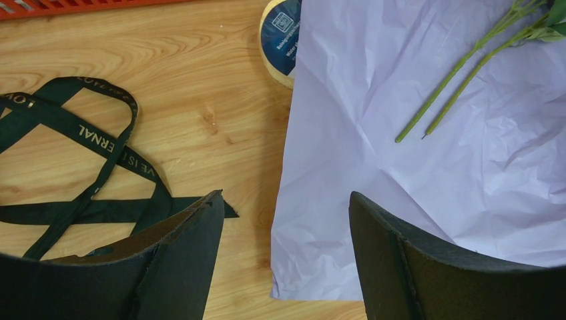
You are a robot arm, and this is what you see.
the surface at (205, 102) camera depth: 328 mm.
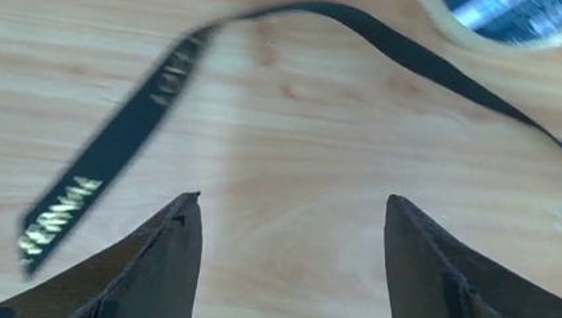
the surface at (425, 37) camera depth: 326 mm.
